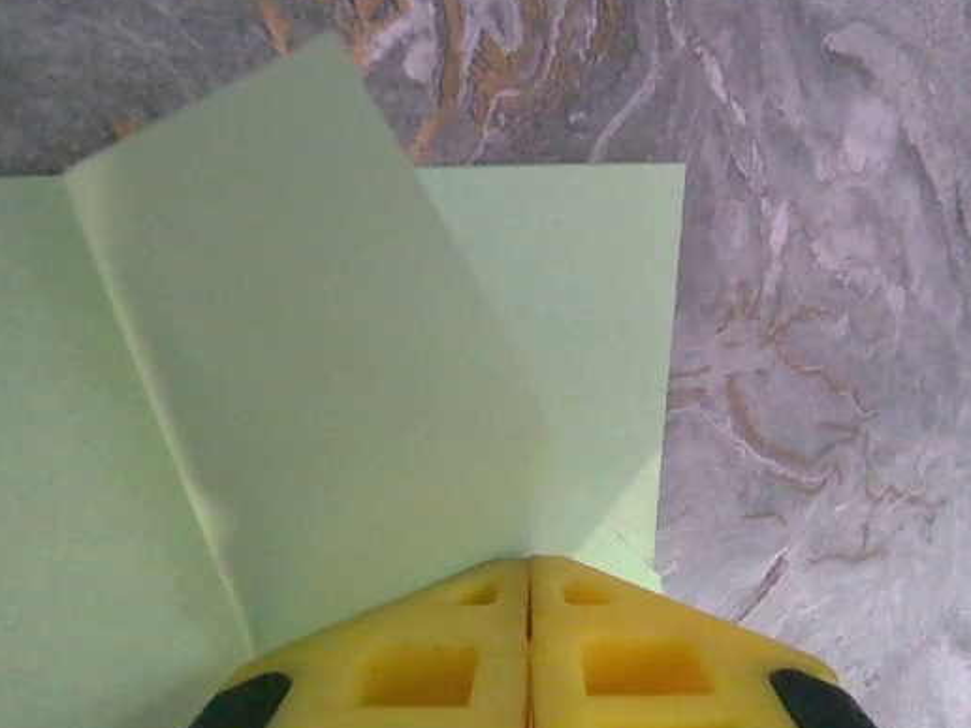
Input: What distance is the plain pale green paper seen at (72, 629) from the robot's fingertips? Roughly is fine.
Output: about 51 mm
